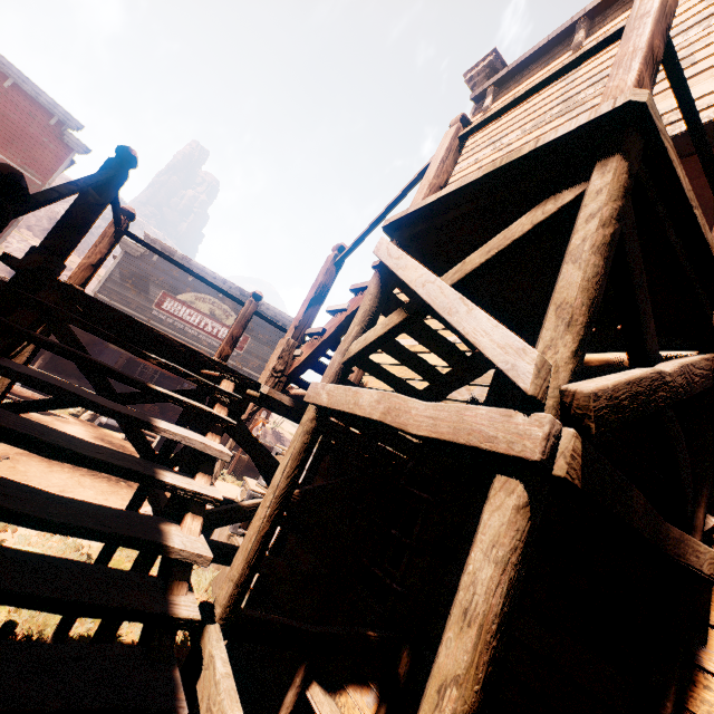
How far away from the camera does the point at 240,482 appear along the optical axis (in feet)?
53.2

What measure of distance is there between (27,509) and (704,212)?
8.74 metres

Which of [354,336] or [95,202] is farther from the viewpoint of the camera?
[95,202]

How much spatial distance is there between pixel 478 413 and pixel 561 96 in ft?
21.8

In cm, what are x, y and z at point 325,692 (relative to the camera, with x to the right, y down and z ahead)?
(-31, 325, 346)

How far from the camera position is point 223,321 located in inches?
778

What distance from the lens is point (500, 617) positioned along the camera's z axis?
0.99 m

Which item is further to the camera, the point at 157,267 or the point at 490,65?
the point at 157,267

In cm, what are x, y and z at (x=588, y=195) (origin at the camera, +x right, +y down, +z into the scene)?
(93, -65, 144)

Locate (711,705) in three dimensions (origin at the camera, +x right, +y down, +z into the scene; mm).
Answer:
(1785, 1757, 1799)

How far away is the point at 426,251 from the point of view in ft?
8.23

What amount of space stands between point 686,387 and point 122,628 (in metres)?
6.25

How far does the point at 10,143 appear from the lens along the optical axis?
1753cm

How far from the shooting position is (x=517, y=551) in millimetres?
1031

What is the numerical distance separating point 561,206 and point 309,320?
2.42 m

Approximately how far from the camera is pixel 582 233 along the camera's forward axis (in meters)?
1.37

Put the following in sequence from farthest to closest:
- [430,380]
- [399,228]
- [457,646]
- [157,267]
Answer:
[157,267] > [430,380] > [399,228] > [457,646]

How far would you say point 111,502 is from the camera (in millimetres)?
8133

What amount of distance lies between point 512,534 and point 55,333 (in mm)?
4542

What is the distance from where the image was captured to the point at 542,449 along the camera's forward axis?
1046 millimetres

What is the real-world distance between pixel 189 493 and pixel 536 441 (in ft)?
6.30

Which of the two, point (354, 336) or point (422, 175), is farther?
point (422, 175)

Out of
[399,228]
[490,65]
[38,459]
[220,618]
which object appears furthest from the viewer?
[38,459]
